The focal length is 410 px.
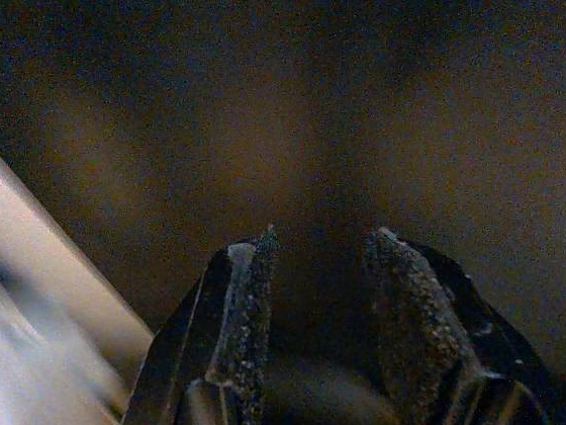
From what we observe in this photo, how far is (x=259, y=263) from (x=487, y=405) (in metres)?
0.048

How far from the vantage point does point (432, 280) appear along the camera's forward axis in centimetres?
7.5

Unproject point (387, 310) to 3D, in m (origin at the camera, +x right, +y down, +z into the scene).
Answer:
(0.024, 0.022, 0.093)

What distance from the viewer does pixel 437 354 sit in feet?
0.224

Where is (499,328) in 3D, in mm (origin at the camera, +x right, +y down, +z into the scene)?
(36, 19, 67)

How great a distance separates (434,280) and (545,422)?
26 millimetres

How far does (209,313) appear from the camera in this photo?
0.234 feet

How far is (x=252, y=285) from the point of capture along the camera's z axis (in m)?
0.080

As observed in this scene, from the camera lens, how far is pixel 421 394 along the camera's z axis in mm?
73

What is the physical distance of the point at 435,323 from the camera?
7.0 centimetres

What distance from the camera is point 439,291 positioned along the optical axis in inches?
2.85

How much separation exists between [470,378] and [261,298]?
4.0cm

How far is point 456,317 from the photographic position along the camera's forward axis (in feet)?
0.224

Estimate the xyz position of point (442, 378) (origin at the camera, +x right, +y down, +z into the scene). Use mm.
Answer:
(26, 27, 67)

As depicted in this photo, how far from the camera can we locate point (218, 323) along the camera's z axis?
0.069 meters
